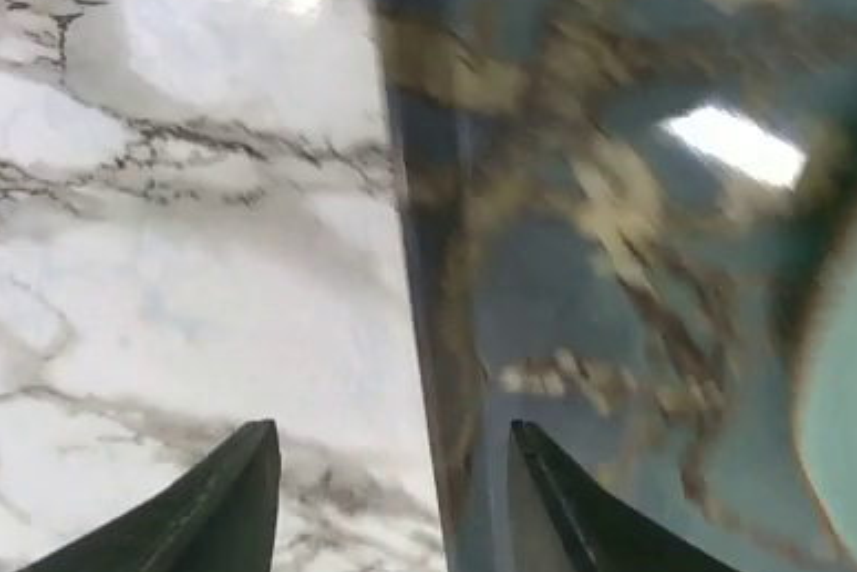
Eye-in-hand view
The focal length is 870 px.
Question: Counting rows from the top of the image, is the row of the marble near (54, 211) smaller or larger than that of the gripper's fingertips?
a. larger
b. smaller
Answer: b

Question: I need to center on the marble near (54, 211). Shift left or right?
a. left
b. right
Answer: a

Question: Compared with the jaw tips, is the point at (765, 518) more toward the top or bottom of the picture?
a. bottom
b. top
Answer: a

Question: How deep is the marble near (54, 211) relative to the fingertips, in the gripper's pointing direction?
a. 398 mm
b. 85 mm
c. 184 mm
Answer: b

